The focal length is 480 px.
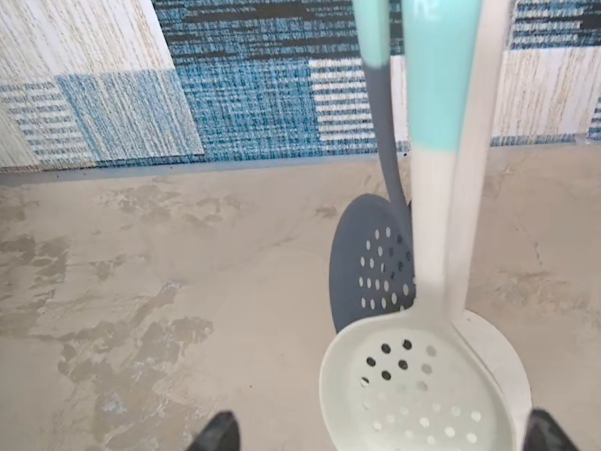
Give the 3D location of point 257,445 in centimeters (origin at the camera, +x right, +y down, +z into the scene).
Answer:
(-2.8, 15.3, 39.2)

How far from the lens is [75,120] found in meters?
0.590

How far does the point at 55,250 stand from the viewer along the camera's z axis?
0.543 metres

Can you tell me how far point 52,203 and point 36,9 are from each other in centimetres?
19.3

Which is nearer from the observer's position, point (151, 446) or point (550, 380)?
point (550, 380)

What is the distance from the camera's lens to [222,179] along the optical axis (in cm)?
56.8

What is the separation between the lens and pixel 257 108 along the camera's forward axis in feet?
1.827

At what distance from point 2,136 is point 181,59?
24.5cm

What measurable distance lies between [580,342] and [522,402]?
3.02 inches

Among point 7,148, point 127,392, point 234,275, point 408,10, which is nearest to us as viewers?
point 408,10

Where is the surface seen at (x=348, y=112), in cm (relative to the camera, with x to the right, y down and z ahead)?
(5.9, -12.4, 54.8)

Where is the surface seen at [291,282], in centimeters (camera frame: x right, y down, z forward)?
(-0.4, 4.9, 47.1)

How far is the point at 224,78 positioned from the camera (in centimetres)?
53.1

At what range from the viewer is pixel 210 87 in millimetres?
541

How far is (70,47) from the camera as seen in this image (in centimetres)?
52.3

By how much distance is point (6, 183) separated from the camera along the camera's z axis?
620mm

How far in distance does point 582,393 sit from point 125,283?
0.417 metres

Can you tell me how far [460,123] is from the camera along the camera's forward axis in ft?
0.359

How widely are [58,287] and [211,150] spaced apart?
206 millimetres

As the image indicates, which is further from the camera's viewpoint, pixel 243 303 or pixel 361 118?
pixel 361 118

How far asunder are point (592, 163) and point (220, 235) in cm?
41.4

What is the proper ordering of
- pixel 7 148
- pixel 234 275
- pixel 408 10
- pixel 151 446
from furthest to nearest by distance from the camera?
1. pixel 7 148
2. pixel 234 275
3. pixel 151 446
4. pixel 408 10
